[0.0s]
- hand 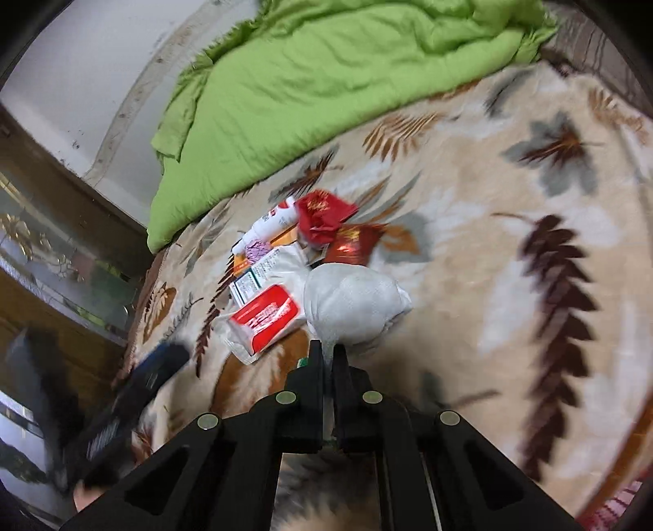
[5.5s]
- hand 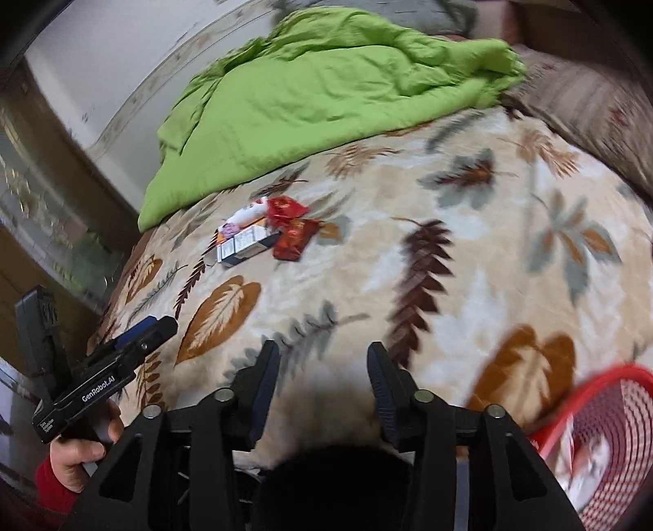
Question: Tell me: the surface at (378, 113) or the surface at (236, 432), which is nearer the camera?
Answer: The surface at (236, 432)

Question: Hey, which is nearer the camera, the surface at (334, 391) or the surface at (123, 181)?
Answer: The surface at (334, 391)

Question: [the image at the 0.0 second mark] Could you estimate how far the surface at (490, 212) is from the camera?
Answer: 16.3 cm

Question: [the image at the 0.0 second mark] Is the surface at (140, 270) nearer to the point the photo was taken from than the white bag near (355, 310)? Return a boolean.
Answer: False

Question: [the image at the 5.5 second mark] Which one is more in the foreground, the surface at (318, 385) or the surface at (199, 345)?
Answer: The surface at (318, 385)

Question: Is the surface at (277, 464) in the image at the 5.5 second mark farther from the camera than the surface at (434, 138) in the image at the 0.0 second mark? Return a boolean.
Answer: False

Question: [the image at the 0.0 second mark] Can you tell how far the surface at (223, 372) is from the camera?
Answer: 24.9 cm

